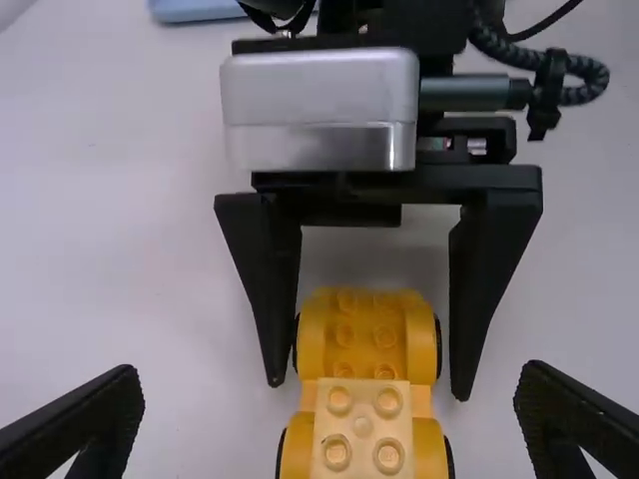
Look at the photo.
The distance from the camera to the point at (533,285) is 194 millimeters.
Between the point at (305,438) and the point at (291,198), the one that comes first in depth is the point at (305,438).
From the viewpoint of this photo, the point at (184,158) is 279 millimeters away.
